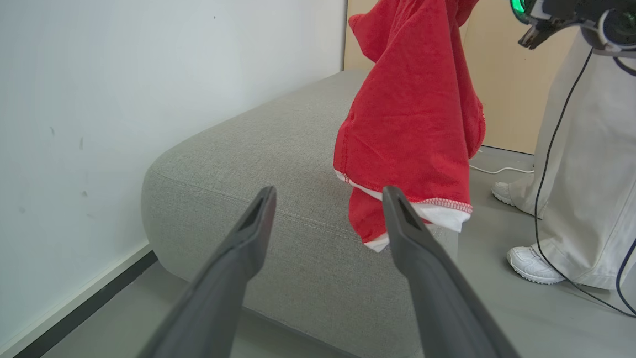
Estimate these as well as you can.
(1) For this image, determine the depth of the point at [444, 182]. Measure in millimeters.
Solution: 232 millimeters.
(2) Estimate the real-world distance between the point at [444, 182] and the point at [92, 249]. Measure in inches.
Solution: 26.5 inches.
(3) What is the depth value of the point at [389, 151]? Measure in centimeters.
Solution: 25.4 centimeters.
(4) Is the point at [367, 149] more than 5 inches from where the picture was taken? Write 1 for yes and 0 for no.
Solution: 1
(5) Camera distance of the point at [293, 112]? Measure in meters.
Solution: 0.677 meters.
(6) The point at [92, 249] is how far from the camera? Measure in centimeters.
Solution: 54.7 centimeters.
